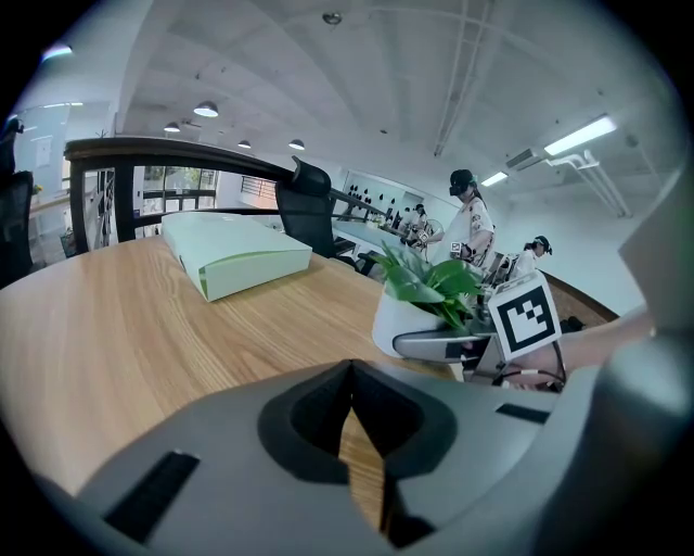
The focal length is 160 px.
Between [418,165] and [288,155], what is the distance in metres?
4.390

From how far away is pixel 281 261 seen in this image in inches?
11.70

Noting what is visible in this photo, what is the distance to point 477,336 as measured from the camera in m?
0.140

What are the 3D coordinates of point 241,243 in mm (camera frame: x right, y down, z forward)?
(-181, -61, 247)

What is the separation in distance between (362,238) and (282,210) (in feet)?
2.202

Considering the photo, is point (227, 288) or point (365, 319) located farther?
point (365, 319)

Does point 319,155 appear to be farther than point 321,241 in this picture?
Yes

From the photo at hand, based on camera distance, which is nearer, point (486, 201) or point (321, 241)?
point (321, 241)

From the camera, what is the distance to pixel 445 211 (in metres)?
4.321

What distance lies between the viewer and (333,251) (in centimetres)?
106.2

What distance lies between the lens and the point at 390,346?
0.216 meters

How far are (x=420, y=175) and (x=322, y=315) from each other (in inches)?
218.41

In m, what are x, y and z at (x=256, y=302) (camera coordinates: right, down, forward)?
(-0.142, 0.036, 0.235)

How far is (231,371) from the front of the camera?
0.434 feet

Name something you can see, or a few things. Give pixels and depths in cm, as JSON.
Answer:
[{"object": "pot", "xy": [403, 316], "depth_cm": 19.2}, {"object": "flat pale green box", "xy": [234, 255], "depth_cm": 20.7}]

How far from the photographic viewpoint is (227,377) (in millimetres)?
125

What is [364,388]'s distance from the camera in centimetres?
8.4

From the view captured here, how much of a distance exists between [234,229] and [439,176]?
5551 millimetres
